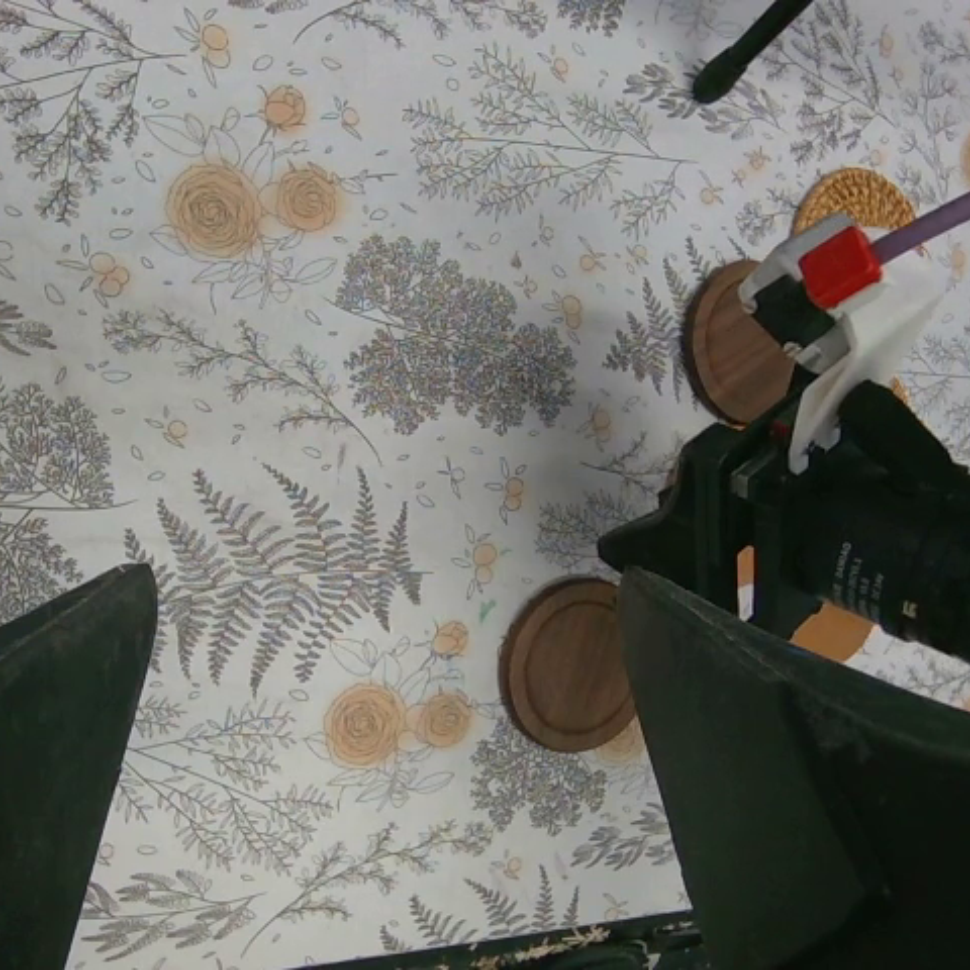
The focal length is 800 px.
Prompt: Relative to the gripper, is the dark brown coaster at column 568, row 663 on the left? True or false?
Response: False.

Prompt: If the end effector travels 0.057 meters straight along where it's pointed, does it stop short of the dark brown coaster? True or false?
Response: True.

